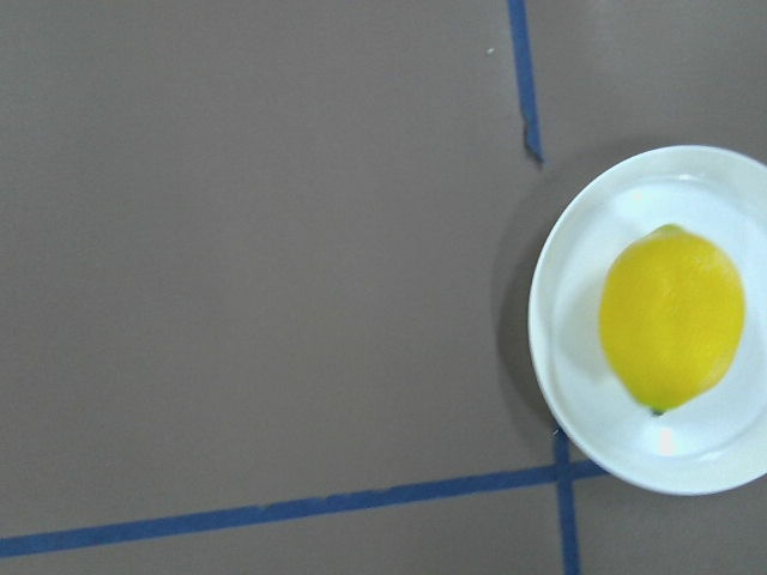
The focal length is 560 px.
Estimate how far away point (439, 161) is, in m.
0.31
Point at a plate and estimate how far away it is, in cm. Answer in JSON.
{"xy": [707, 446], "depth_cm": 31.2}
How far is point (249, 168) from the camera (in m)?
0.31
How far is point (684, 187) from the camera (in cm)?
31.9
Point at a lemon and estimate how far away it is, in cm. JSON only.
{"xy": [672, 310], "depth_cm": 26.2}
